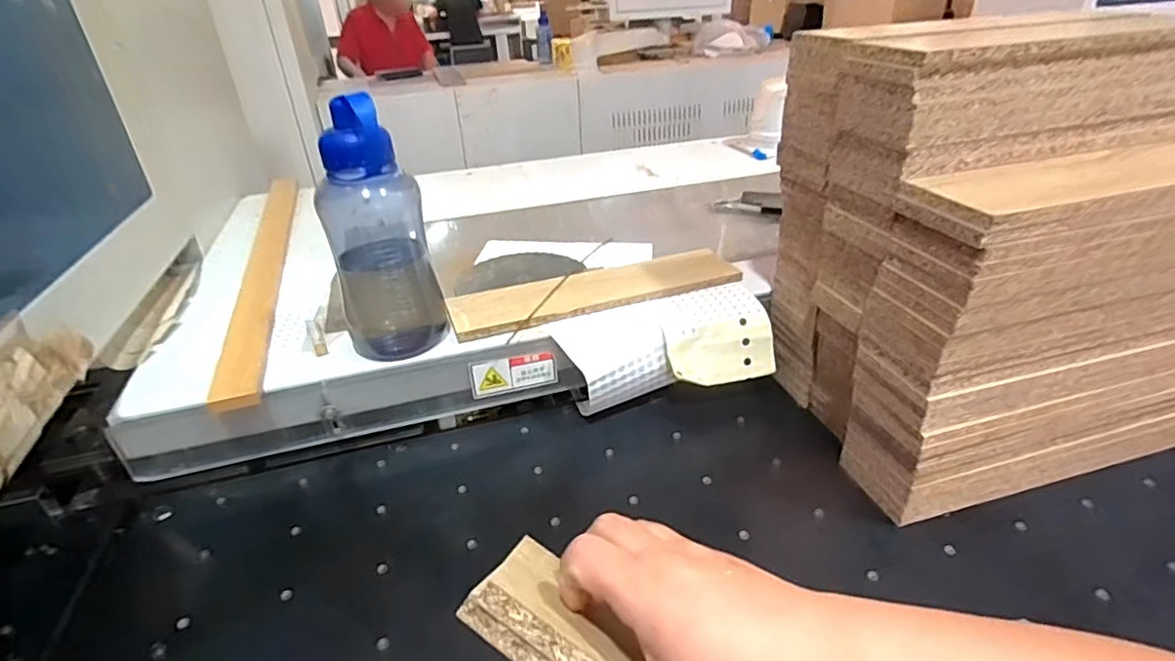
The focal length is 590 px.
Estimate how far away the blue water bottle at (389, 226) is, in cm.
62.0
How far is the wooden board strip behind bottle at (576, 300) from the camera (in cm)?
76.7
